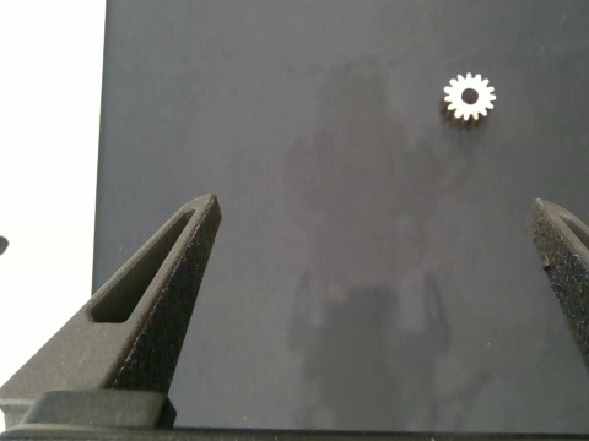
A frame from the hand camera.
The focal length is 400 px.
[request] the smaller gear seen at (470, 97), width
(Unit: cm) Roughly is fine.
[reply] 4 centimetres
